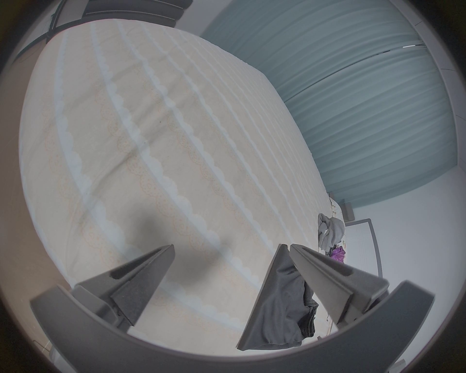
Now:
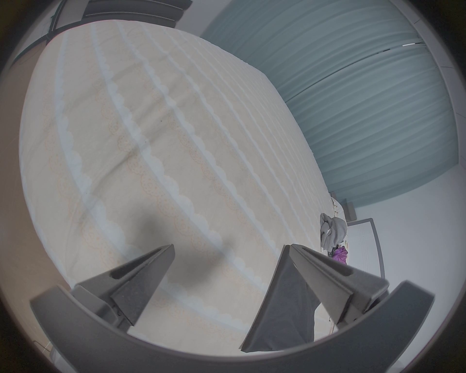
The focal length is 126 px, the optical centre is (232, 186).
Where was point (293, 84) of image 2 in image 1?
[293, 84]
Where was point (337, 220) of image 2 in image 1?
[335, 220]
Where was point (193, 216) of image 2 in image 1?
[191, 216]
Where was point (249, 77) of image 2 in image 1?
[248, 77]
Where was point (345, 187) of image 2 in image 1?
[344, 187]
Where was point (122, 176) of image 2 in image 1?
[122, 177]
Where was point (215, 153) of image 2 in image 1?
[213, 154]
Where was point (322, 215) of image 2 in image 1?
[320, 215]
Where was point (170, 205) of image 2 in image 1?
[169, 205]
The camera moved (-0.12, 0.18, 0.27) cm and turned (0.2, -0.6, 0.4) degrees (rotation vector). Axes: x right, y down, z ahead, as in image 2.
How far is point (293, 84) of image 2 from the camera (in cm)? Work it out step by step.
Same point in image 1: (293, 84)
Lens distortion: too large to triangulate
Depth by eye ≈ 105.6 cm
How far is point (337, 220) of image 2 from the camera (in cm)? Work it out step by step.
Same point in image 1: (335, 220)
Lens distortion: too large to triangulate
Depth by eye ≈ 51.7 cm
